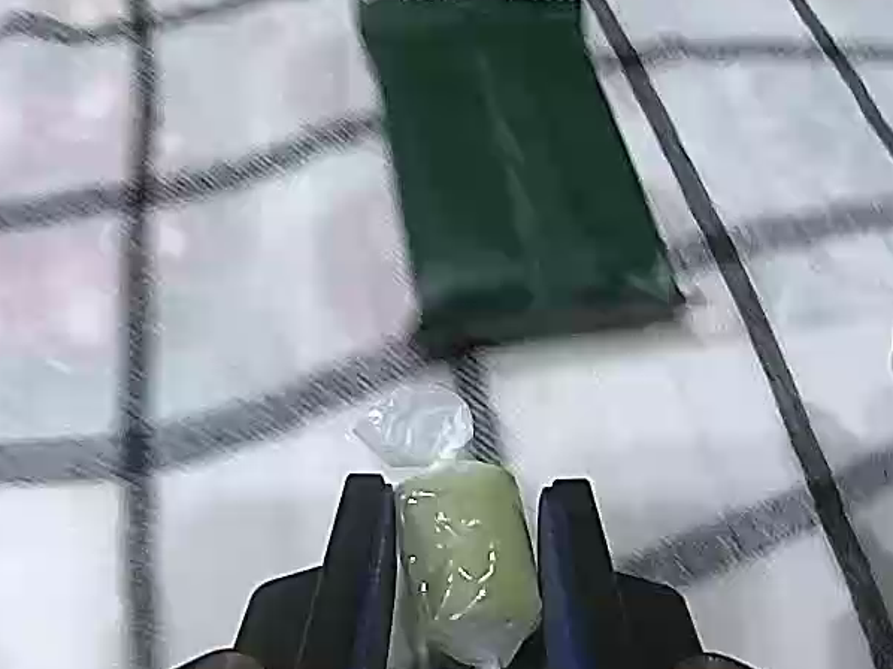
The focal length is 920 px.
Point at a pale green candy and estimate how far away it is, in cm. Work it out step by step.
Pixel: (463, 514)
Opposite edges: (448, 461), (488, 662)
Size in pixels = √((488 - 448)² + (662 - 461)²) = 205 px
Physical size ≈ 2.8 cm
Depth = focal length · physical size / size in pixels = 920 · 2.8 / 205 = 12.6 cm
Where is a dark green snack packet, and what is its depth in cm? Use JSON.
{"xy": [530, 232], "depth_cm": 16.4}
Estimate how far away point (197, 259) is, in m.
0.164
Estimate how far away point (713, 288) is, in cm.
17.4
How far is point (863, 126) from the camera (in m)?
0.208
